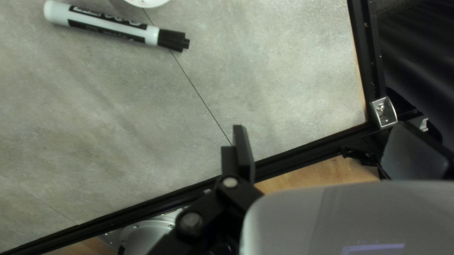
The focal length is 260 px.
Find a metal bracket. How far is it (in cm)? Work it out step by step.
Pixel: (385, 118)
Edges: (377, 99), (388, 127)
Apparent size = √((388 − 377)² + (127 − 99)²) = 30 px
True size ≈ 3.3 cm
Depth = focal length × true size / apparent size = 260 × 3.3 / 30 = 28.6 cm
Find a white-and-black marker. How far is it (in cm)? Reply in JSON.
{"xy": [63, 14], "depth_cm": 19.9}
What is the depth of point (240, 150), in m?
0.121
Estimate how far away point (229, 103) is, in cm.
27.6
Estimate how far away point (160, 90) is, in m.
0.261
